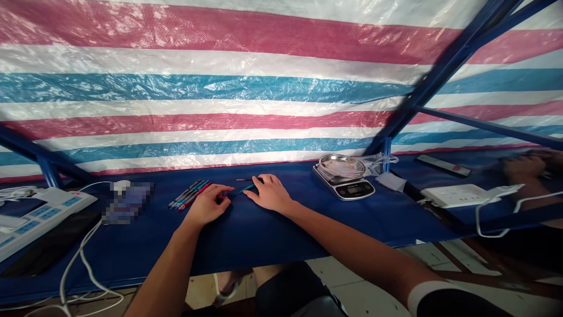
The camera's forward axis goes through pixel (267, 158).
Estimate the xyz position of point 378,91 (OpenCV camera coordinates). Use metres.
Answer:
(0.319, -0.255, 0.396)

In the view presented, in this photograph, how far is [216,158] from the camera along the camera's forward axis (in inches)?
22.30

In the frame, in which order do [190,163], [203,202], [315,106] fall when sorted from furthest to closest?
1. [190,163]
2. [315,106]
3. [203,202]

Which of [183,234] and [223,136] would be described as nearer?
[183,234]

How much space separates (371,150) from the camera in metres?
0.596

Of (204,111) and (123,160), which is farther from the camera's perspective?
(123,160)

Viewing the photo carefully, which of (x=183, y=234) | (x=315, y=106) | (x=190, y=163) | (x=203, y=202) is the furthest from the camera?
(x=190, y=163)

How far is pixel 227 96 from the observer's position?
40.6cm

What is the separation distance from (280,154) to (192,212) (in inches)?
15.54

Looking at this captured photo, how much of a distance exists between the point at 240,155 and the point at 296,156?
0.778 ft

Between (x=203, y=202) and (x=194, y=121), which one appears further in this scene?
(x=194, y=121)

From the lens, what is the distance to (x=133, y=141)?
1.591 feet

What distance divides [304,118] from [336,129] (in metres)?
0.151

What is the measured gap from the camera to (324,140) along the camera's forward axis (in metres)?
0.550

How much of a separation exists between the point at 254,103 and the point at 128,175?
2.075ft

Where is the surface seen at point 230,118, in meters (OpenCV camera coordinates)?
(-0.128, -0.176, 0.462)

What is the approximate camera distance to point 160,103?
400 millimetres

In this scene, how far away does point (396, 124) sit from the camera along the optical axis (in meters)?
0.474

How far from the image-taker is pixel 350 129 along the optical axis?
511mm

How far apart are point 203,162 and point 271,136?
313mm

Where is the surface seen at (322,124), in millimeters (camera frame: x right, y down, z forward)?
(199, -161, 498)

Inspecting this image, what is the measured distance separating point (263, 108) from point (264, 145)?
0.602 feet

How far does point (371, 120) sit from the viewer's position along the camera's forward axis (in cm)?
47.7
